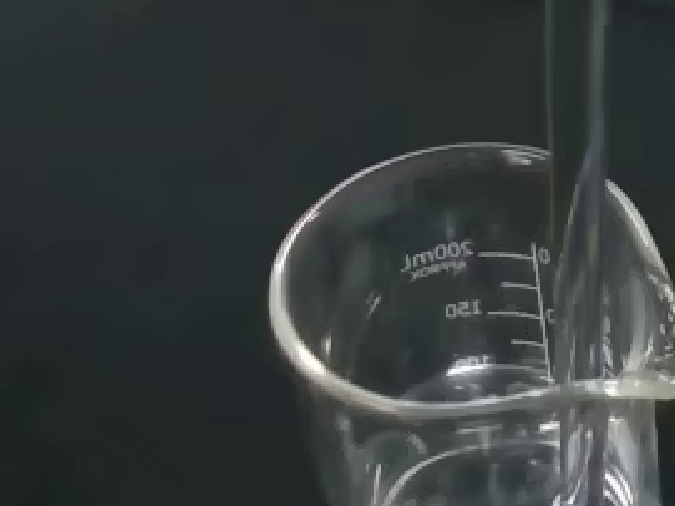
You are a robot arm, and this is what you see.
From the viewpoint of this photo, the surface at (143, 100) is 0.48 m away.
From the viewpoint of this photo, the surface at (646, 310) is 0.26 m away.
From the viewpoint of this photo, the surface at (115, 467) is 0.37 m away.
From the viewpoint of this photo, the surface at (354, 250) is 0.29 m away.
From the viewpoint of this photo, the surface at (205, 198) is 0.44 m away.
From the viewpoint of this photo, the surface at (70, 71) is 0.50 m away.
